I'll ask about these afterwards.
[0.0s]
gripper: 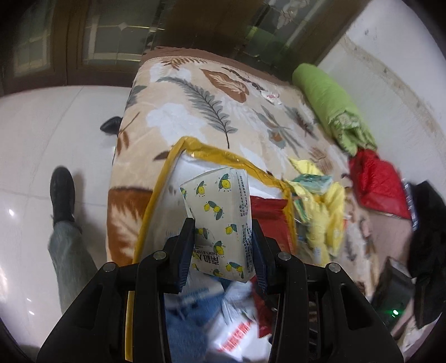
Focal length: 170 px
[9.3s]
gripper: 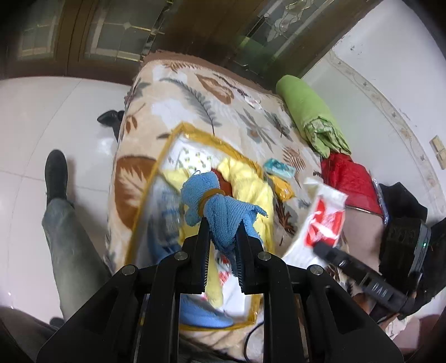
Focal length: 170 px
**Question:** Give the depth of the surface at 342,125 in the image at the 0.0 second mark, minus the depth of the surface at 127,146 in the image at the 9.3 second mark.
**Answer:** 18.1 cm.

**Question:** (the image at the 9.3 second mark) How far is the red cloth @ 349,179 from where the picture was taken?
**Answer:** 55.1 cm.

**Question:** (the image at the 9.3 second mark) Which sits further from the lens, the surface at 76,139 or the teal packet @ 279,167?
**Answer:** The surface at 76,139.

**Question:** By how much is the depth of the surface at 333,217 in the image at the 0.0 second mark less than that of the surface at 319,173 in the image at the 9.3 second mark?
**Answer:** 37.2 cm.

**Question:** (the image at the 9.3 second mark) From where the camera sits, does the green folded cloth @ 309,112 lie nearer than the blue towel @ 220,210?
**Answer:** No.

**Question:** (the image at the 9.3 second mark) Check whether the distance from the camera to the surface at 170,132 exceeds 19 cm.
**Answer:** Yes.

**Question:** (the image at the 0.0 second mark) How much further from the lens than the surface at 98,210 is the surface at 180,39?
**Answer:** 18.4 cm.

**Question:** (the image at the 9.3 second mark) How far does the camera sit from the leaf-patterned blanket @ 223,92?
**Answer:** 49.6 cm.

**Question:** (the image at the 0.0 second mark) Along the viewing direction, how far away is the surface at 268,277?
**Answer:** 6.8 cm.

